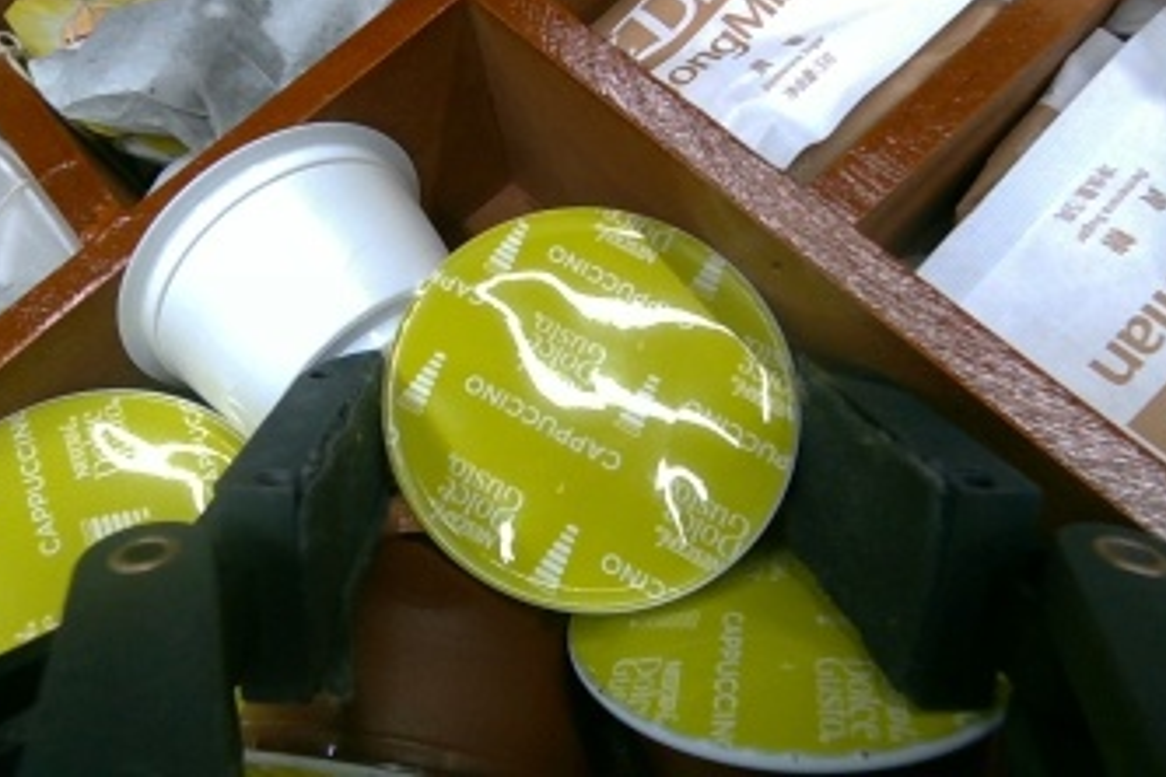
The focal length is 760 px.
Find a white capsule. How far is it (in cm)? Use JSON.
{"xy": [267, 253], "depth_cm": 9.9}
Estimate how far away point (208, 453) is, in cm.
10.9
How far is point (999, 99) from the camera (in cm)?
9.5
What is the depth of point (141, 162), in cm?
11.9
